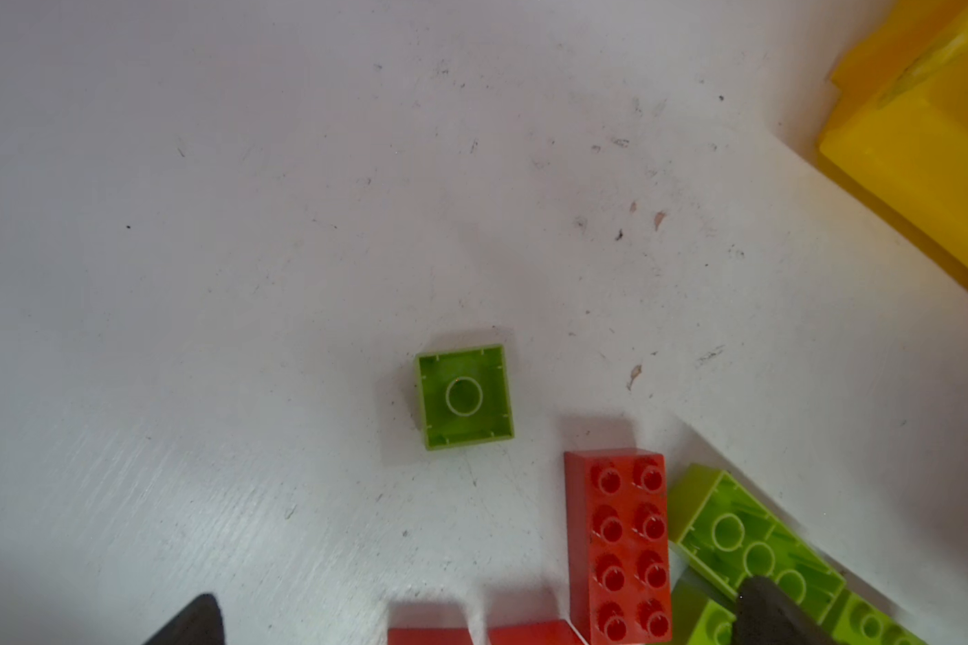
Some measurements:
Would the NumPy slice img[:, :img.shape[1] // 2] include the part of the yellow bin located at column 960, row 130?
no
Should a person facing the camera turn left to look at the yellow bin located at column 960, row 130?
yes
